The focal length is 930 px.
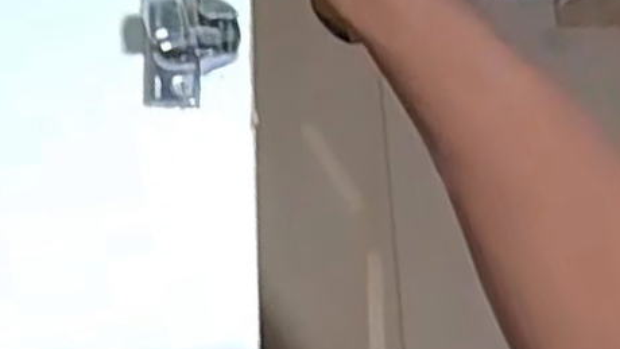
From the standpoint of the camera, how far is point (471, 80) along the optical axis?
13.48 inches

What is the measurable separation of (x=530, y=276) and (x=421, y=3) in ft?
0.35

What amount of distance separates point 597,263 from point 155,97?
169mm

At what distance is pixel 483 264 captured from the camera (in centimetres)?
34.4

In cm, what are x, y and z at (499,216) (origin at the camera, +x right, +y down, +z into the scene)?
(6.5, 1.4, 33.6)

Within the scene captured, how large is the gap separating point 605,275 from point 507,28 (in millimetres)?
1110

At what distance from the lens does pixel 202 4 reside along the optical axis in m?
0.38

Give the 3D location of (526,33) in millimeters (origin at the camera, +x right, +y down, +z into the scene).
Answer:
(309, -205, 1383)

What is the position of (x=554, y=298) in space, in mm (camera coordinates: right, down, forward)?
(79, 40, 323)

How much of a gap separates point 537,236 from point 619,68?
3.663ft

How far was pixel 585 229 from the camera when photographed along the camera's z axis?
320mm

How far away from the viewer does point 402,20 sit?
356mm

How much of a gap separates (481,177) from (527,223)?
22mm

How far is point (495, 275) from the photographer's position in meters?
0.34

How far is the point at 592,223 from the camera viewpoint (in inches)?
12.59

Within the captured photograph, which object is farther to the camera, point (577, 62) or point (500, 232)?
point (577, 62)

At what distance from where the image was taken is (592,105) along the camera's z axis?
139.7 cm

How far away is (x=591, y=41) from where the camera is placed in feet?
4.53
